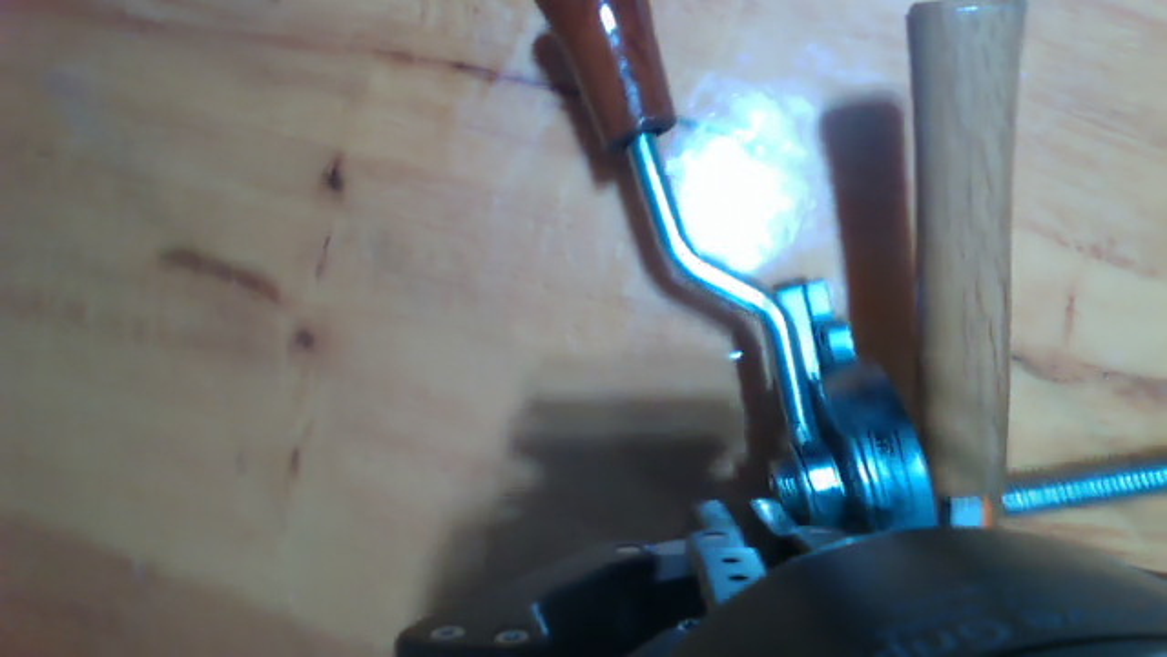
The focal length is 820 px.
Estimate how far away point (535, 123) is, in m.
0.38
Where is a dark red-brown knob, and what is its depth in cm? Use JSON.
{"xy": [602, 28], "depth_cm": 29.5}
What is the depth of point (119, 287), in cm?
39.3
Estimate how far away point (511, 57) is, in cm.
37.6
